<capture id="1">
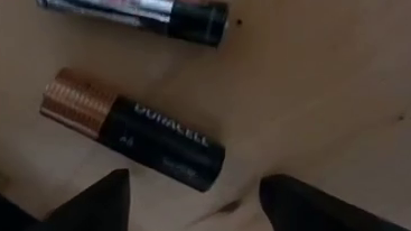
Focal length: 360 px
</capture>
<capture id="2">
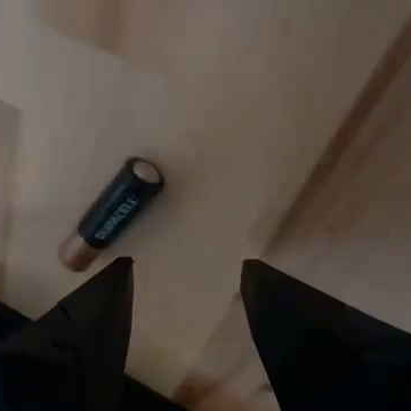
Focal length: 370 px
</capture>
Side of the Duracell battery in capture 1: left.
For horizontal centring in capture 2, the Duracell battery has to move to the right.
